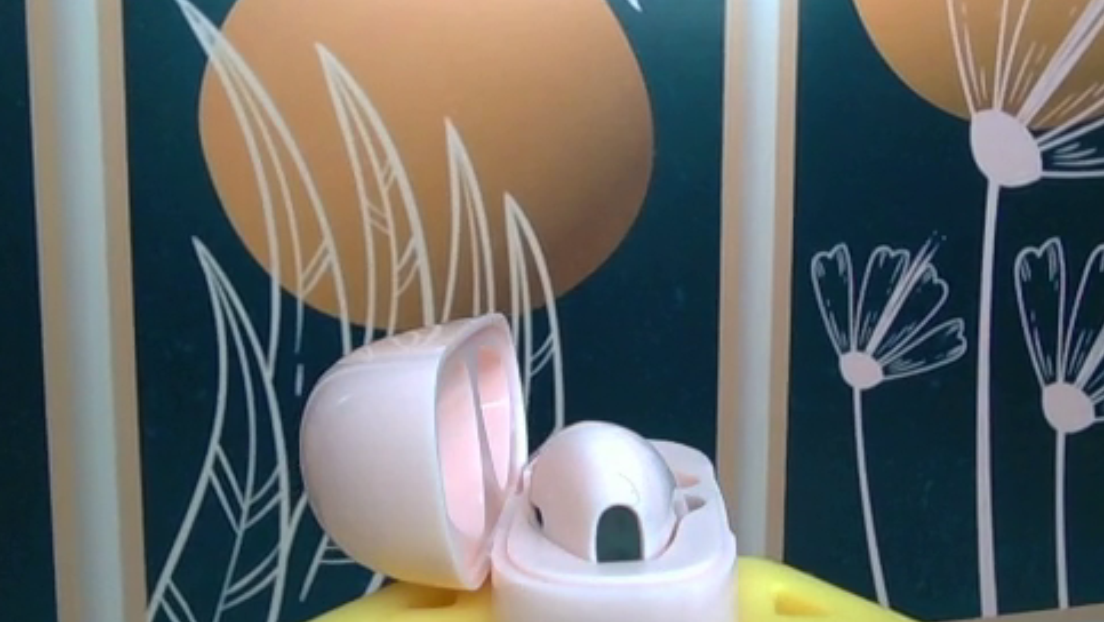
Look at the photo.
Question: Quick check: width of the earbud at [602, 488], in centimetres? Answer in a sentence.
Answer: The earbud at [602, 488] measures 1.2 cm across.

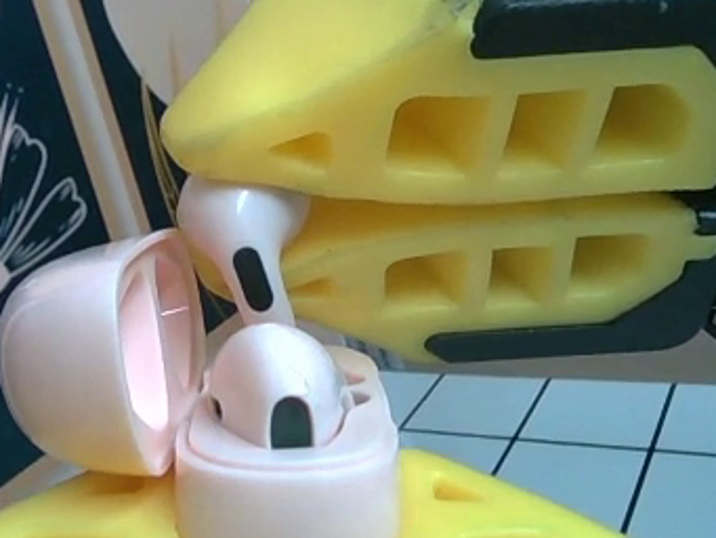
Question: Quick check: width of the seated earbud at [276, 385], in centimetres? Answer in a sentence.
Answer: The seated earbud at [276, 385] measures 1.2 cm across.

